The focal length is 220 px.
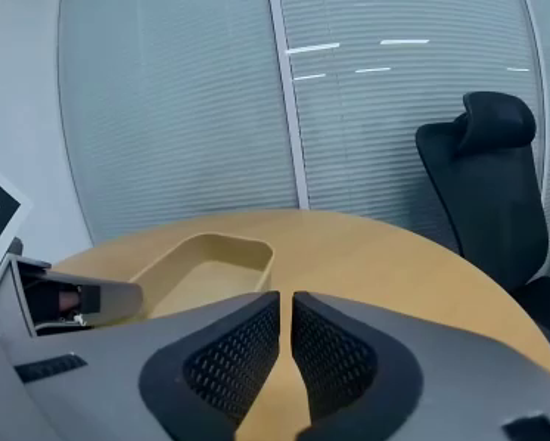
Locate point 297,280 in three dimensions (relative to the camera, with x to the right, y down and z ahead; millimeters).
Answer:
(35, 98, 359)

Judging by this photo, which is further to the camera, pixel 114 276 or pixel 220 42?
pixel 220 42

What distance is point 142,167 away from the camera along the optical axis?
30.66 inches

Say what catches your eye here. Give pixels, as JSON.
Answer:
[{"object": "black office chair", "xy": [505, 186]}]

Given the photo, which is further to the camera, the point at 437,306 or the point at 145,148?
the point at 145,148

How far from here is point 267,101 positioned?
0.630 meters

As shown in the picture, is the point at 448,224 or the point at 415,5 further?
the point at 448,224

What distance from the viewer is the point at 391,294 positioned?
0.286 meters

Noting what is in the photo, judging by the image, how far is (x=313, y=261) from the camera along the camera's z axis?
1.319 feet

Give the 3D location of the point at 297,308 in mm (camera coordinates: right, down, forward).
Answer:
(10, 42, 103)

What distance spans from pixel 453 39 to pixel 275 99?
25.65 inches

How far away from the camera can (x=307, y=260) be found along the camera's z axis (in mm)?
410

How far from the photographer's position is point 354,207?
0.729 m

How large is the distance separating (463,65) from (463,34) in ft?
0.376

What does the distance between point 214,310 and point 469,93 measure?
0.709 meters

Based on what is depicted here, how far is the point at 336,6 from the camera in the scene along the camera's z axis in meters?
0.477

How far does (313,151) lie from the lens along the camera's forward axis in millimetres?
677

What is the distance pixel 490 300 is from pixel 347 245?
0.262 meters
